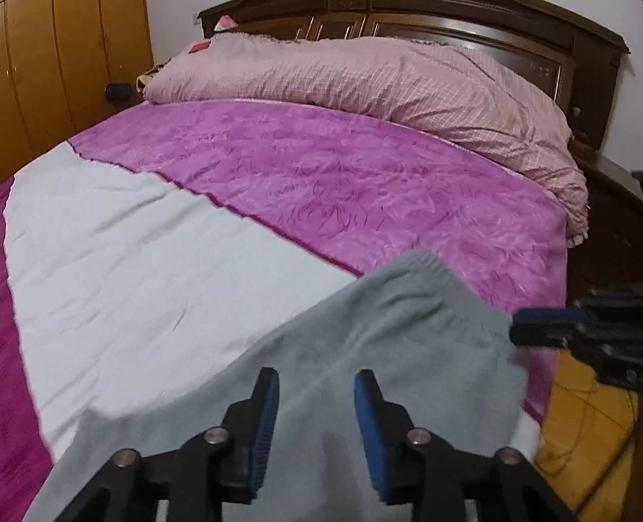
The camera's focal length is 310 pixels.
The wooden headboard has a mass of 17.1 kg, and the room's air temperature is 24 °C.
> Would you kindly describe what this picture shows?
Black gripper jaws with blue pads are over a grey garment lying on a bed with purple and white bedding, a checked pink bundle of fabric and a dark wooden headboard, while another black gripper is at the right.
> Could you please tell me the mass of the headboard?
The headboard has a mass of 17.1 kg.
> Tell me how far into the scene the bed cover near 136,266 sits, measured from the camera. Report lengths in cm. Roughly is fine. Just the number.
27
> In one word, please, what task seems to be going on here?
Folding
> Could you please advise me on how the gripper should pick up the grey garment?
Pinch a fold of the fabric gently between the jaws and lift it slowly so that it doesn't drag the bedding along.
